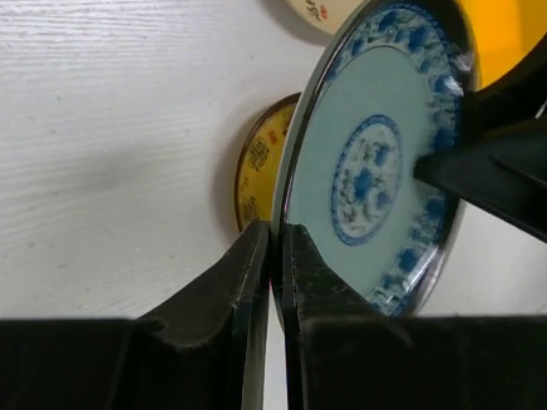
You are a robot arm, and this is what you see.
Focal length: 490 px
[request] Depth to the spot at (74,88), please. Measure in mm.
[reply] Approximately 276 mm.
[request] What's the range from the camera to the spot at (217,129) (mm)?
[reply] The spot at (217,129) sits about 334 mm away.
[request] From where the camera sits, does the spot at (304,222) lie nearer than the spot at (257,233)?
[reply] no
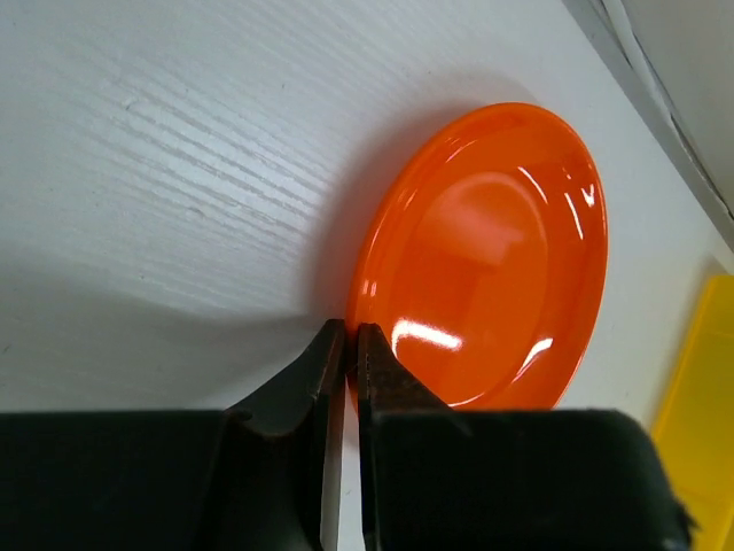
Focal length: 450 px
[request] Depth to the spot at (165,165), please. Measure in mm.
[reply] Approximately 111 mm.
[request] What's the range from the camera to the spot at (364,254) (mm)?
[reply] The spot at (364,254) sits about 145 mm away.
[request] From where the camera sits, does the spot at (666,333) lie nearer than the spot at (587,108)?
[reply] no
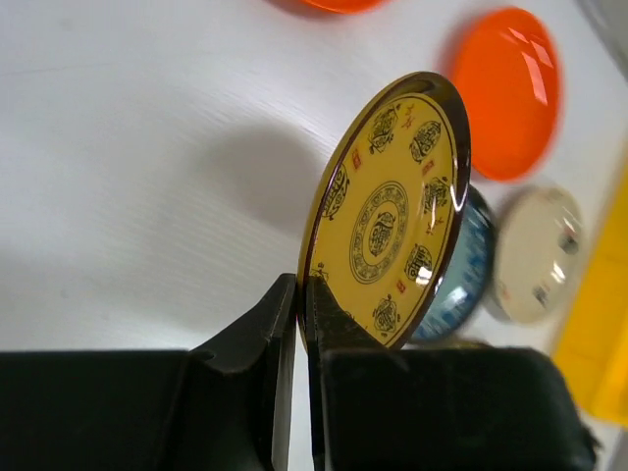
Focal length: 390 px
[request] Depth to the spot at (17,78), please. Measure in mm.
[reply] Approximately 195 mm.
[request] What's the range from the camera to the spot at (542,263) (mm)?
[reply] The spot at (542,263) sits about 431 mm away.
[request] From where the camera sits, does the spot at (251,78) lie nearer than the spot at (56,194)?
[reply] no
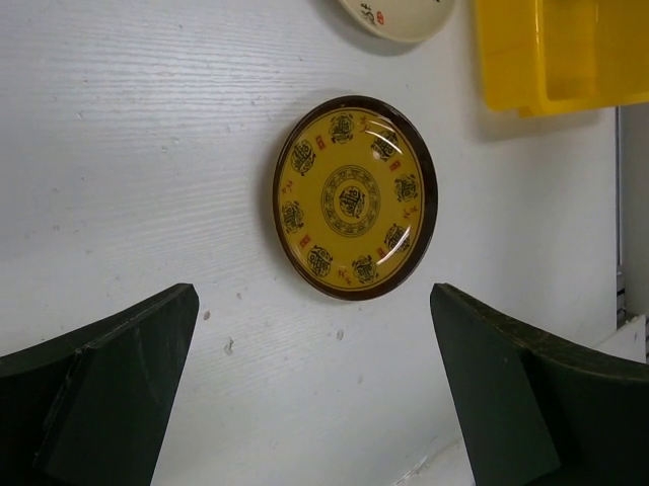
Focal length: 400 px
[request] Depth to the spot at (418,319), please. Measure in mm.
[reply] Approximately 359 mm.
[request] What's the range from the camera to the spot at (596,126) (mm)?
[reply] The spot at (596,126) sits about 497 mm away.
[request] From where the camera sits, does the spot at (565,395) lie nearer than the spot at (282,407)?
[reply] yes
